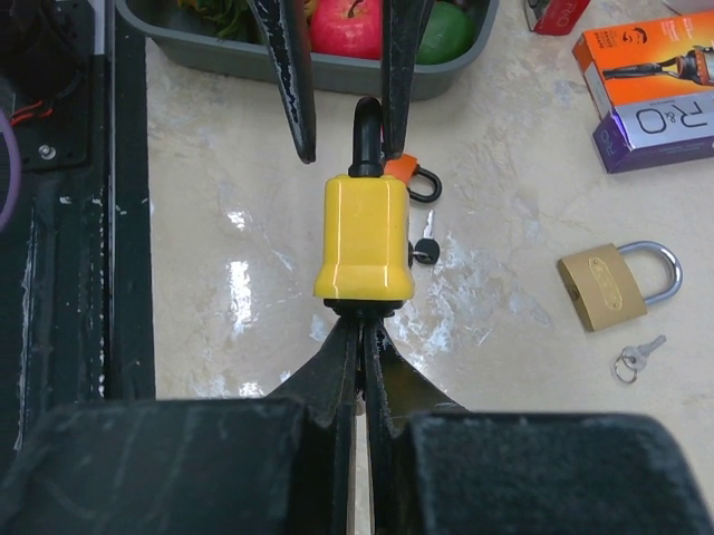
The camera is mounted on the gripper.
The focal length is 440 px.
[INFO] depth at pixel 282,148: 421 mm
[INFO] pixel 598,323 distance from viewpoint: 359 mm
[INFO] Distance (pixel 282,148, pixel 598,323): 322 mm
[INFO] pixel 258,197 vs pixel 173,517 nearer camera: pixel 173,517
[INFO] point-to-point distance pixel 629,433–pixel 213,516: 31 mm
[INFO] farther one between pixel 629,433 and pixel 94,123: pixel 94,123
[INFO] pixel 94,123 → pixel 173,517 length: 498 mm
